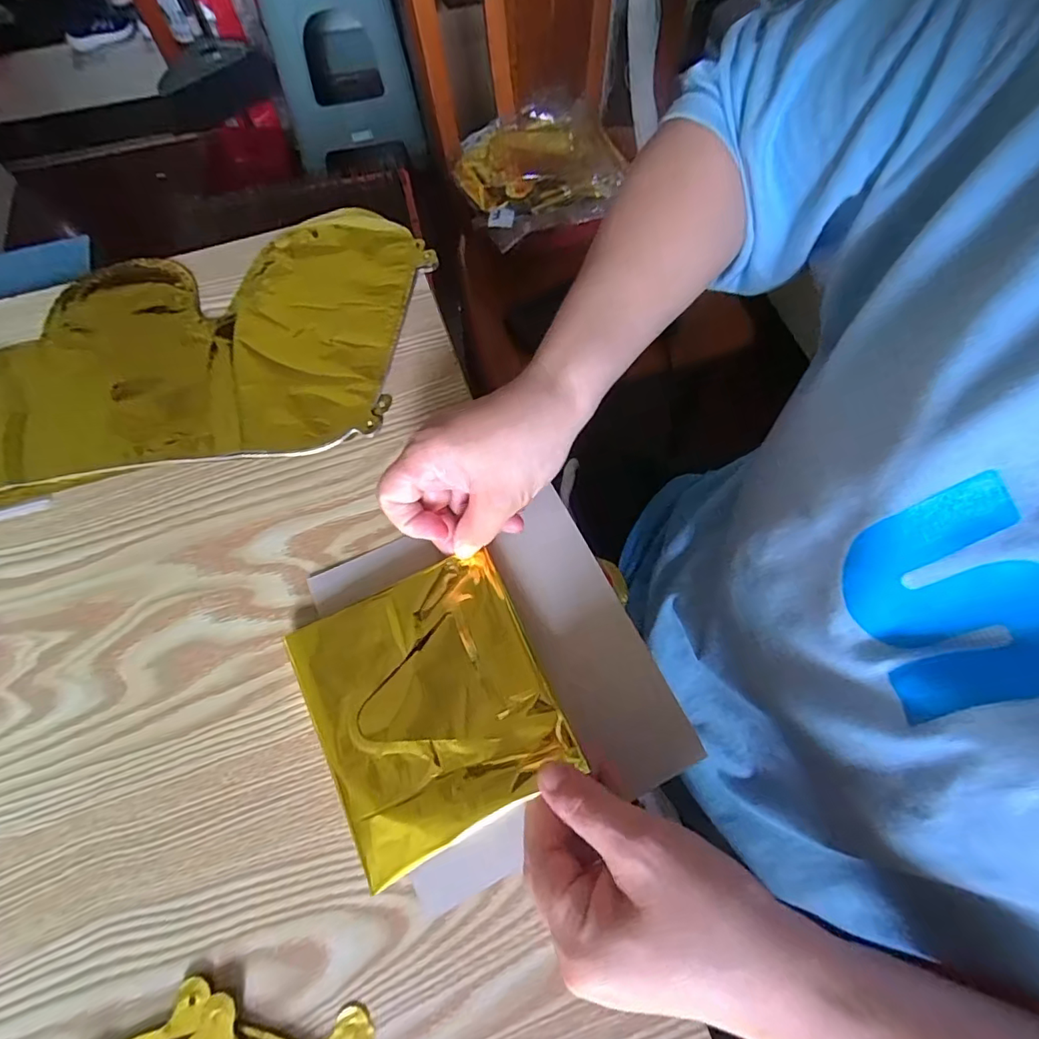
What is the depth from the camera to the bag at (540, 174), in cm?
81.4
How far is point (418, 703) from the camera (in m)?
0.26
